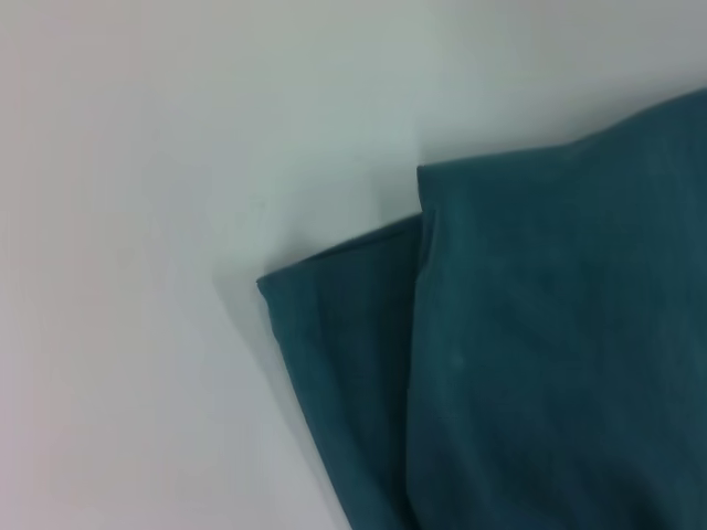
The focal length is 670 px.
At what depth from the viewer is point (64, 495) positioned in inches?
7.88

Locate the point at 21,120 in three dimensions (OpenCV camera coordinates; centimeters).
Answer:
(-10.7, -4.9, 22.3)

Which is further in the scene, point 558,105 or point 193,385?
point 558,105

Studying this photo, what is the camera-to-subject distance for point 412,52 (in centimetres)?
24.6

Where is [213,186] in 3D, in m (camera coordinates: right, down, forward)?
(-0.044, -0.028, 0.226)

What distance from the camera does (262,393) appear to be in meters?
0.213

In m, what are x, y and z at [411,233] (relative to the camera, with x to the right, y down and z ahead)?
(0.022, -0.012, 0.225)

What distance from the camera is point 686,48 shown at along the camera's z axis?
0.262m

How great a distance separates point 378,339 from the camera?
21.6 cm

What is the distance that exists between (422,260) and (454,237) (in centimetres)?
1.2

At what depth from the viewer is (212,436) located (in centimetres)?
20.8

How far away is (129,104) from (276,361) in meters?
0.100

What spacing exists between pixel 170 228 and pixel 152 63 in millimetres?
59

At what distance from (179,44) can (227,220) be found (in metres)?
0.066

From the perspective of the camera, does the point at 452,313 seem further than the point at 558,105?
No

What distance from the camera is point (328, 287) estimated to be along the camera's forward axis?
21.6 centimetres

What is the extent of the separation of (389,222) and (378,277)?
22mm

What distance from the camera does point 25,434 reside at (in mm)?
202

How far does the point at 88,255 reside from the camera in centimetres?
21.6

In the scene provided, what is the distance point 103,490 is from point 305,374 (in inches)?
2.69
